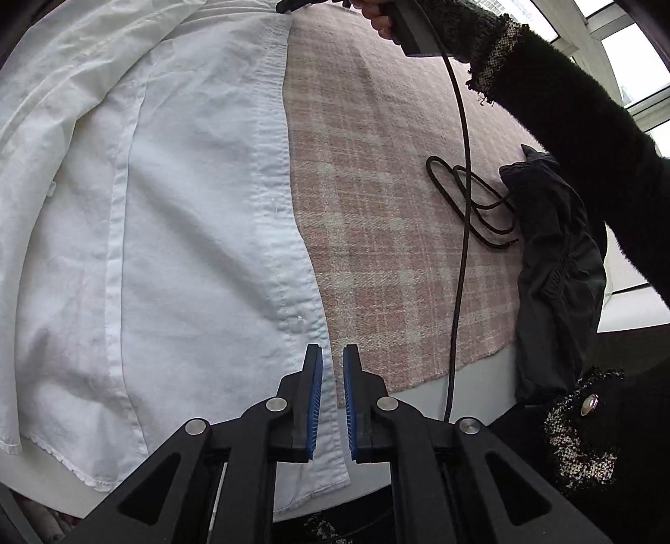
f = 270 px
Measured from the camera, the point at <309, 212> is 161 millimetres away.
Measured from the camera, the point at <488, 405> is 190 millimetres away.
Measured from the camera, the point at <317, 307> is 147 millimetres away.
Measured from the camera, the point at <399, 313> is 170 millimetres away.
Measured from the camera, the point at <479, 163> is 271 millimetres away.
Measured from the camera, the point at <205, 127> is 144 millimetres away.
